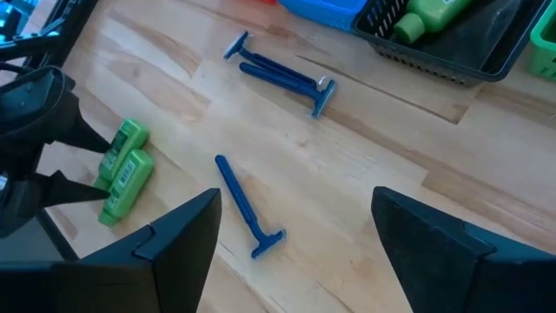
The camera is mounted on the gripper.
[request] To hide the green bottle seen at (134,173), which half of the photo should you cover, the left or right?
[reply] Left
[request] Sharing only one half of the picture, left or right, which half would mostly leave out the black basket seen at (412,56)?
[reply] Left
